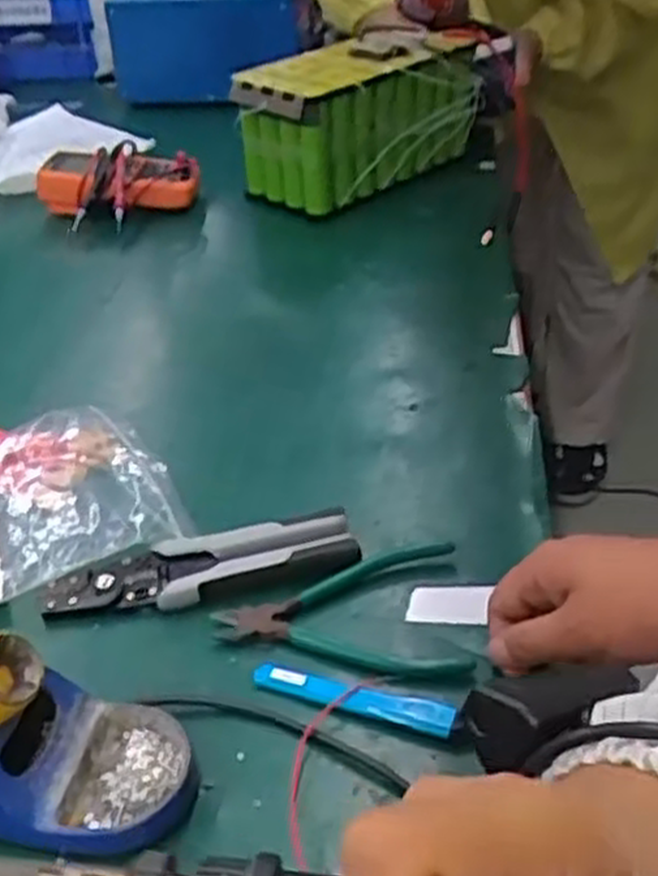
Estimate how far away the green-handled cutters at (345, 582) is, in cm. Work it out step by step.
Endpoints: (213, 616), (474, 668)
True span ≈ 15.8 cm
Span in the image = √((474 - 213)² + (668 - 616)²) = 266 px
Focal length ≈ 940 px
Depth = focal length × true span / span in the image = 940 × 15.8 / 266 = 55.8 cm
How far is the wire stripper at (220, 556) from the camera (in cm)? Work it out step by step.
Endpoints: (41, 609), (349, 532)
True span ≈ 20.1 cm
Span in the image = √((349 - 41)² + (609 - 532)²) = 317 px
Depth = focal length × true span / span in the image = 940 × 20.1 / 317 = 59.6 cm
